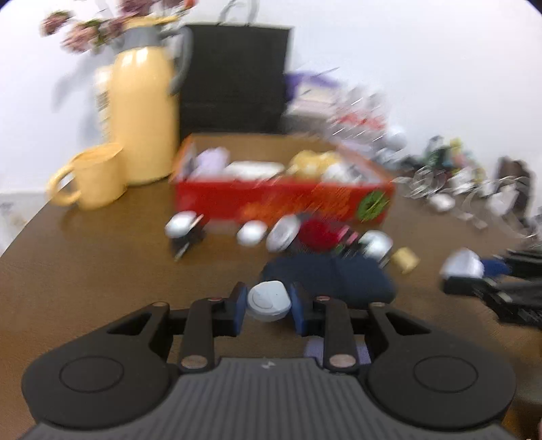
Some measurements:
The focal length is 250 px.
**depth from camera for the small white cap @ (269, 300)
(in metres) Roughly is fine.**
0.14 m

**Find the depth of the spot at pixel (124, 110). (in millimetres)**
340 mm

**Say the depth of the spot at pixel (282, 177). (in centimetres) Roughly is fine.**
48 cm

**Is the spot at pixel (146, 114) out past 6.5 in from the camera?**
Yes

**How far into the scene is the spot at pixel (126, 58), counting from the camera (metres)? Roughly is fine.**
0.30 m

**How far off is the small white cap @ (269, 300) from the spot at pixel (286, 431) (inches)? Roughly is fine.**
4 in

